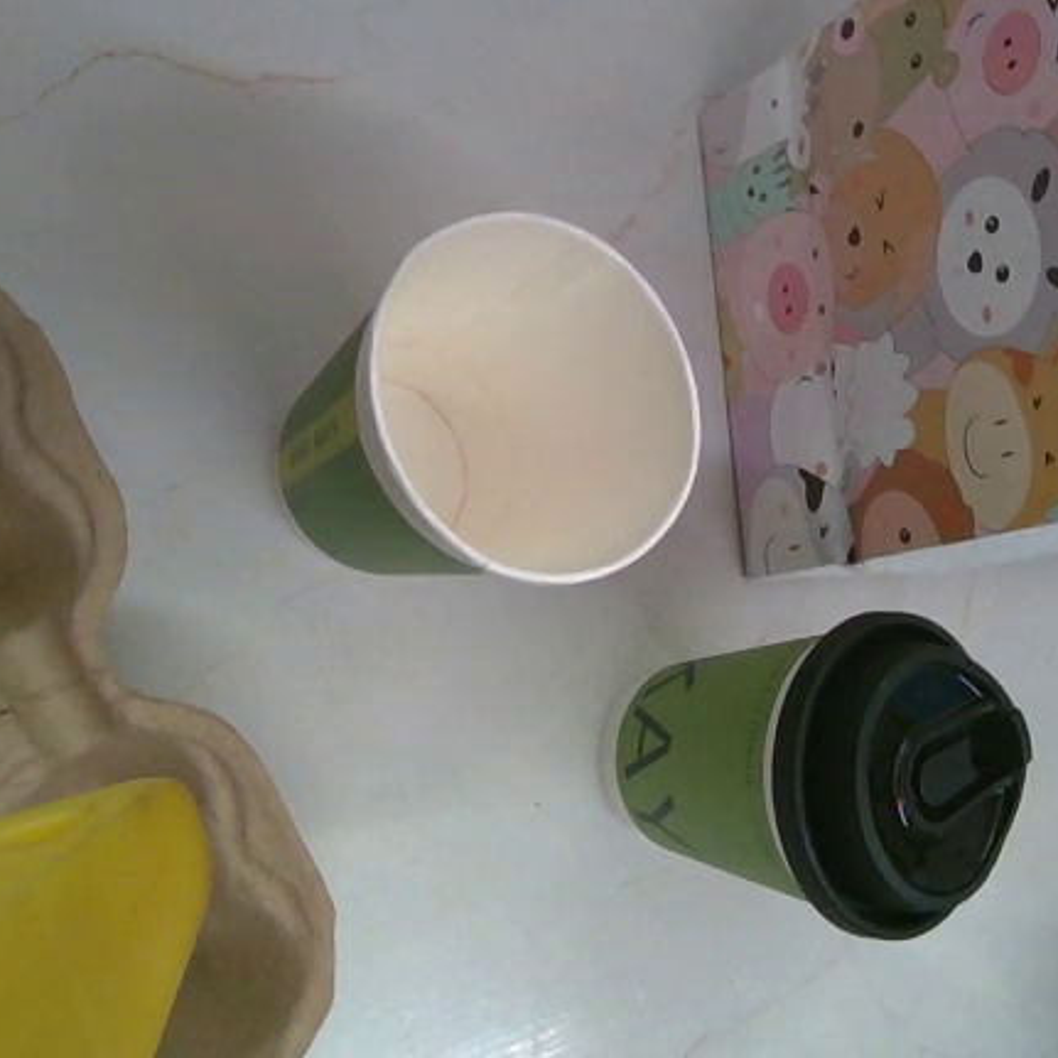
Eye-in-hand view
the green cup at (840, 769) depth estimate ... 9.8 in
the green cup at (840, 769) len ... 4.6 in
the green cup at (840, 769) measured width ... 3.3 in
